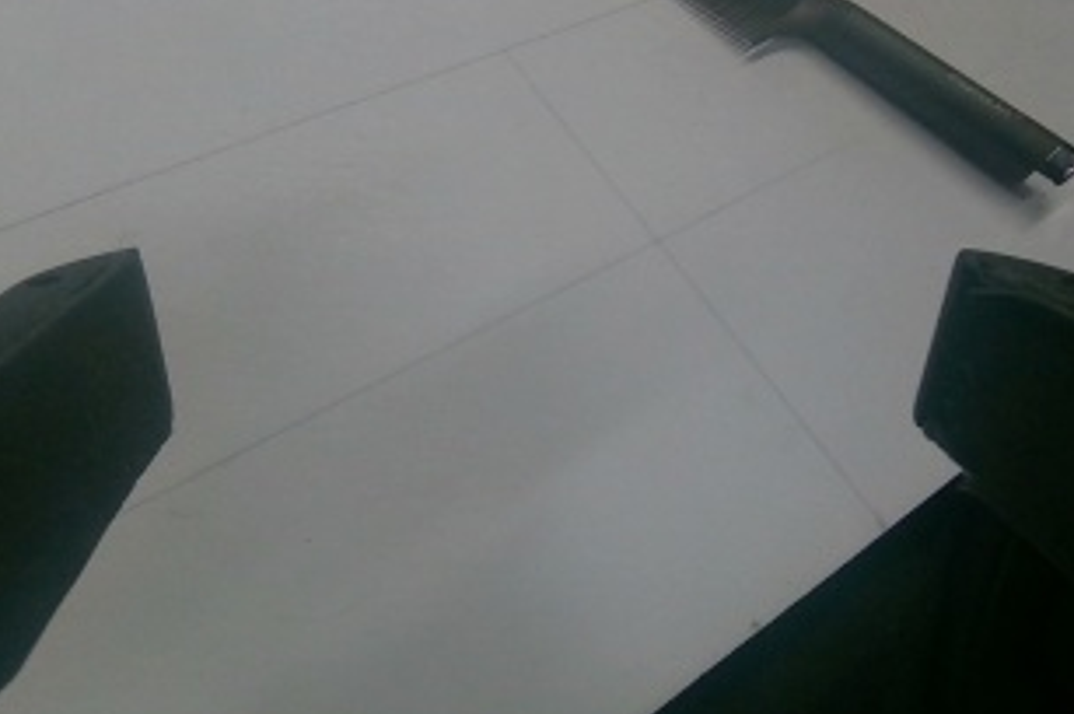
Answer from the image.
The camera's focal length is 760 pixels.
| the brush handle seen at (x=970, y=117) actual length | 10.4 centimetres. |
